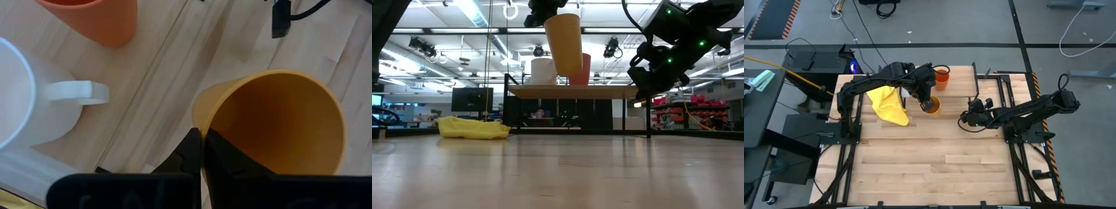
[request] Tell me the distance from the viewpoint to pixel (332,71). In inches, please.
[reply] 16.1 inches.
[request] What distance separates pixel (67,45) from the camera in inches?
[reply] 13.8 inches.
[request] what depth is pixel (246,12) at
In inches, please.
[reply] 15.6 inches.
